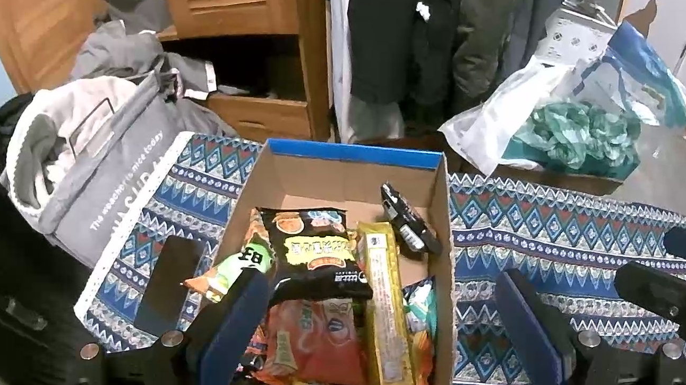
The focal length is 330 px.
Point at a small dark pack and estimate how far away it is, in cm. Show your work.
Position in the image: (408, 223)
Endpoints: (380, 192), (428, 253)
Size in pixels = √((428 - 380)² + (253 - 192)²) = 78 px
Physical size ≈ 8.4 cm
Depth = focal length × physical size / size in pixels = 330 × 8.4 / 78 = 35.5 cm
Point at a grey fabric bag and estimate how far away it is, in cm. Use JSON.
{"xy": [100, 165], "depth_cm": 38.6}
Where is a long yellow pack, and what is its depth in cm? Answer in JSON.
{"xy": [389, 313], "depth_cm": 28.0}
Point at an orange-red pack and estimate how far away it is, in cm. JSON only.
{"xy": [323, 340], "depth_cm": 25.6}
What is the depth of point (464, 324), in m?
0.349
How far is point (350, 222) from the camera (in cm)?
44.9
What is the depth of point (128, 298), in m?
0.348
